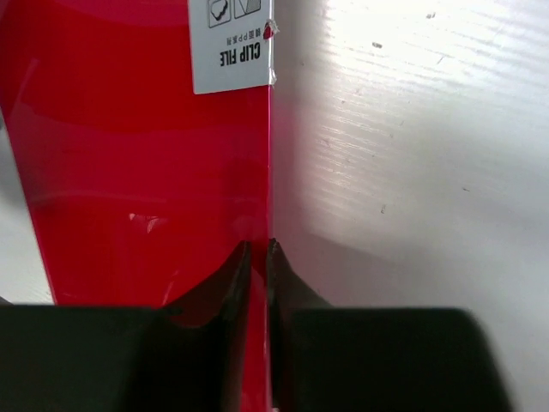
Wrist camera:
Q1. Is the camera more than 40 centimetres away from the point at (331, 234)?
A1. No

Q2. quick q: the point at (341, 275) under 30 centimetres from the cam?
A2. Yes

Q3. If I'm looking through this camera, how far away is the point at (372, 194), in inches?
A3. Depth: 6.4 inches.

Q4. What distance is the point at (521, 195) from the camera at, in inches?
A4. Its depth is about 5.5 inches.

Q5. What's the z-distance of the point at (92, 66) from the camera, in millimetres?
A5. Somewhere near 198 millimetres.

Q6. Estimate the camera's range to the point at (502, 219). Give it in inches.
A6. 5.7 inches or so.

